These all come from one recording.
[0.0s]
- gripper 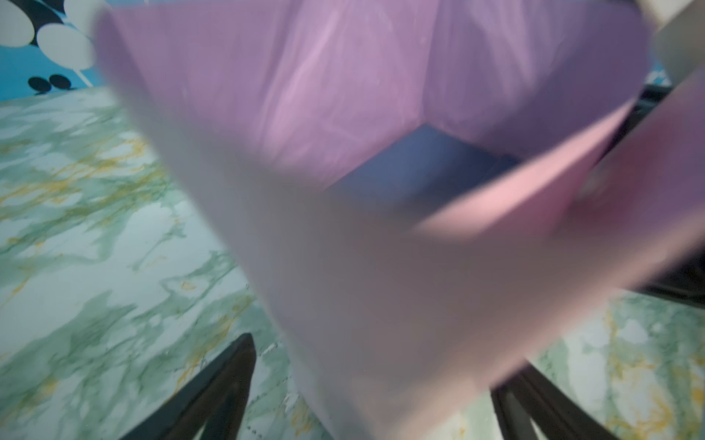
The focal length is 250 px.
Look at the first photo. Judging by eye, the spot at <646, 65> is 0.12 m from the camera.
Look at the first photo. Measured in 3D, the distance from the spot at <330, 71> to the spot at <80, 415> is 0.27 m.
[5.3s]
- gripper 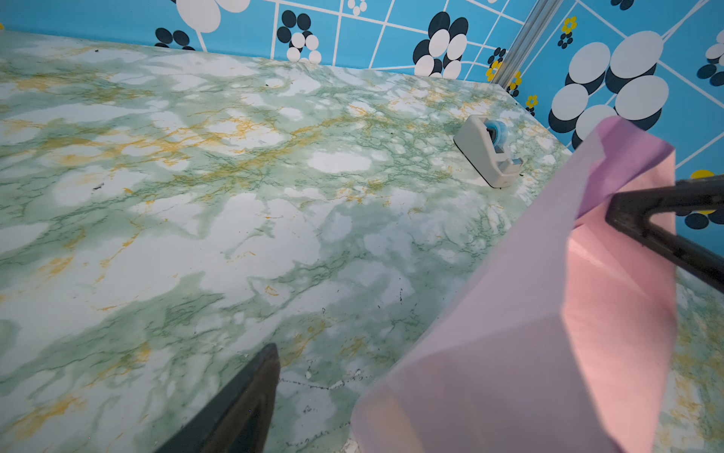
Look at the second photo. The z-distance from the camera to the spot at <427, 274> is 0.27 m.
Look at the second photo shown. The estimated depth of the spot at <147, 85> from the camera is 0.31 m.
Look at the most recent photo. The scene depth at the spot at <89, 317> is 0.17 m.
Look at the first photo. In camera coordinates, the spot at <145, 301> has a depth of 0.19 m.
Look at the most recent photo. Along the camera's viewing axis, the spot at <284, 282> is 0.22 m out.
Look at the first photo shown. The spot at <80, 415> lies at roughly 0.15 m from the camera.
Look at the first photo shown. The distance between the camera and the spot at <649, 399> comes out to 0.19 m.
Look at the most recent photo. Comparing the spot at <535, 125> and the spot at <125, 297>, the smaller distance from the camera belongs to the spot at <125, 297>.
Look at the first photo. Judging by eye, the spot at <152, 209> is 0.24 m from the camera.
